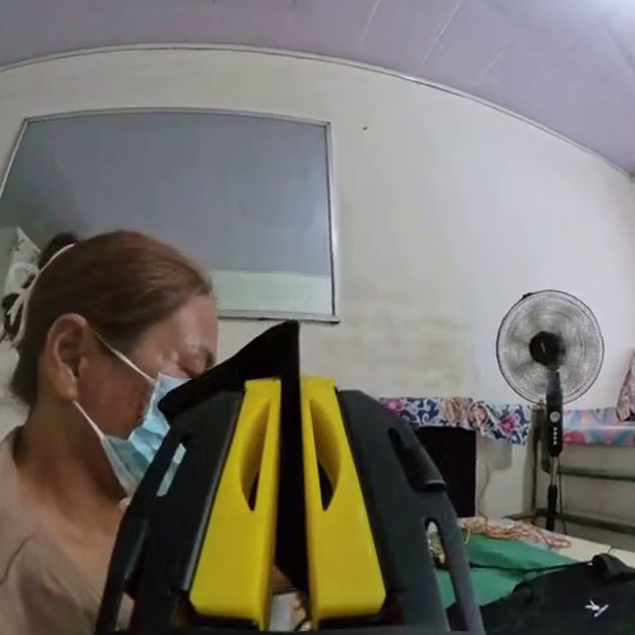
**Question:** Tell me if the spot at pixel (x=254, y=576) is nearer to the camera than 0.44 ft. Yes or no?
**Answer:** yes

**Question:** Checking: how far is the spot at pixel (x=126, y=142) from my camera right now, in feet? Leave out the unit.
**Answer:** 6.4

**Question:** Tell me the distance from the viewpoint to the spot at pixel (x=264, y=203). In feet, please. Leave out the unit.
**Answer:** 6.5

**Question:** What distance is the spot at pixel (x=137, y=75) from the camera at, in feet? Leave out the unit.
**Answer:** 6.9

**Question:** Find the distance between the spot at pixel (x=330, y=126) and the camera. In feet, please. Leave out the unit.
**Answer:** 7.3

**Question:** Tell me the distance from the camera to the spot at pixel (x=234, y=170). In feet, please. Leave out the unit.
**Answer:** 6.6

